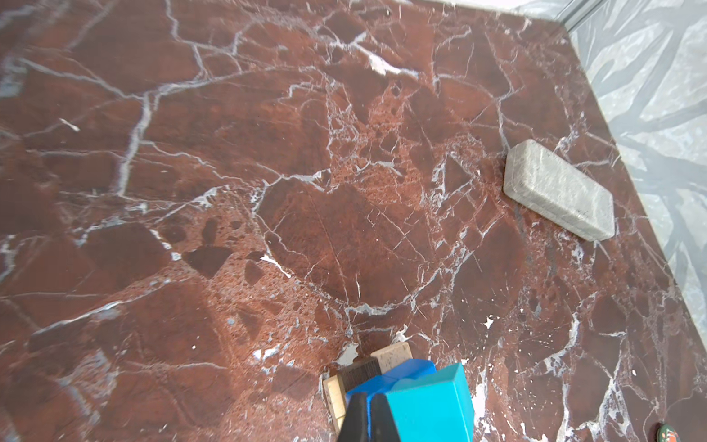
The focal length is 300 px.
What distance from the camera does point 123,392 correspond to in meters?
0.195

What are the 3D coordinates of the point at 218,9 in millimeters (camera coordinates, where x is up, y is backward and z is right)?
(184, -304, -124)

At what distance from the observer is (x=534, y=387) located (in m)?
0.300

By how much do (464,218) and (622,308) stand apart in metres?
0.276

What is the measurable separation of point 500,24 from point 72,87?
530 mm

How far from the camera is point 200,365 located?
0.213 metres

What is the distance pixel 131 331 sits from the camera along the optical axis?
0.677 ft

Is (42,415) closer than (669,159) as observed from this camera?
Yes

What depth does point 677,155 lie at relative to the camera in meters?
0.474

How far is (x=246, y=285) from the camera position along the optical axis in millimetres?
238

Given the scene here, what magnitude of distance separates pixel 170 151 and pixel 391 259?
20.1cm

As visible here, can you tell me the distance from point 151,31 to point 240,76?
73 millimetres

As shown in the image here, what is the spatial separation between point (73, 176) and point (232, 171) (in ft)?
0.327

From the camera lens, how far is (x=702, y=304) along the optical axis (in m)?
0.466

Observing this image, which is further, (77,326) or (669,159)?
(669,159)

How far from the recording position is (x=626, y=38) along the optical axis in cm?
51.9

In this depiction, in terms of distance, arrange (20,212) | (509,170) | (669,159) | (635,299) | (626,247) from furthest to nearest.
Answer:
(669,159) > (626,247) > (635,299) > (509,170) > (20,212)

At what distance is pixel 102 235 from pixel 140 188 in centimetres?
3.8

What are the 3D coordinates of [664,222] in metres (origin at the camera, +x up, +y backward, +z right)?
(-0.003, -0.499, 0.550)

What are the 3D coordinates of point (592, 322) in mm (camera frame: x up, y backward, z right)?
(-120, -359, 305)

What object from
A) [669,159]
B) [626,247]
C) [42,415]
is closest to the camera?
[42,415]

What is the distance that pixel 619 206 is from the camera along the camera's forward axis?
454 mm

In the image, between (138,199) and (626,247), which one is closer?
(138,199)
